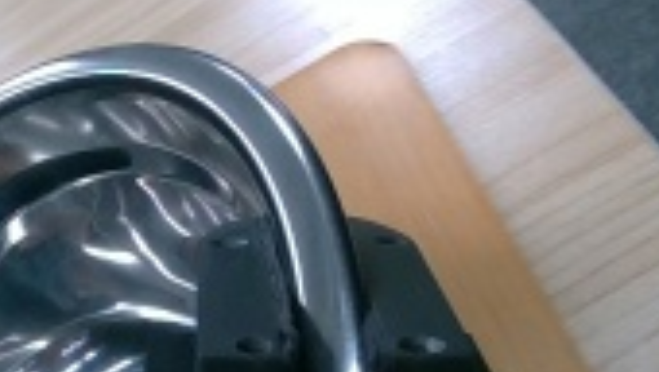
Give me the direct distance from the surface at (x=9, y=187) to the surface at (x=288, y=308).
A) 11 centimeters B) 23 centimeters
A
Report the depth value at the surface at (x=288, y=308).
A) 4 centimeters B) 9 centimeters
B
I want to know how far the surface at (x=633, y=370) is from the camera.
A) 14 centimeters B) 3 centimeters C) 1 centimeter D) 6 centimeters
A
Given 10 centimeters, is the surface at (x=610, y=269) nearer the camera than that?
A) No B) Yes
A
Which of these two is further from the camera: the surface at (x=156, y=288), the surface at (x=281, y=25)?
A) the surface at (x=281, y=25) B) the surface at (x=156, y=288)
A
Which of the surface at (x=9, y=187) or the surface at (x=521, y=292) is the shorter distance from the camera?
A) the surface at (x=9, y=187) B) the surface at (x=521, y=292)
B
